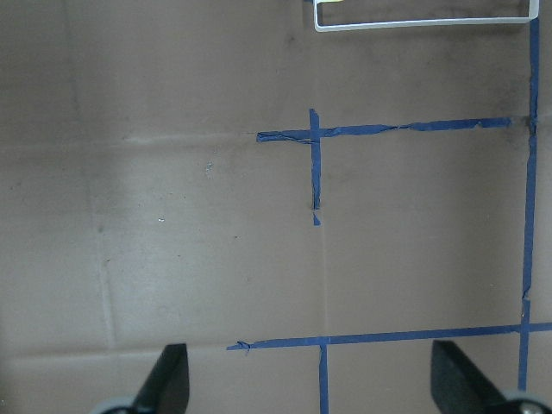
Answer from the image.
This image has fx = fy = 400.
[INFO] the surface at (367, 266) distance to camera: 45.9 cm
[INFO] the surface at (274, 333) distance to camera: 47.0 cm
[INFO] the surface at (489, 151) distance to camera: 44.0 cm
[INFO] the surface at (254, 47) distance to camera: 42.2 cm
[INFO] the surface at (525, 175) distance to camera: 44.4 cm
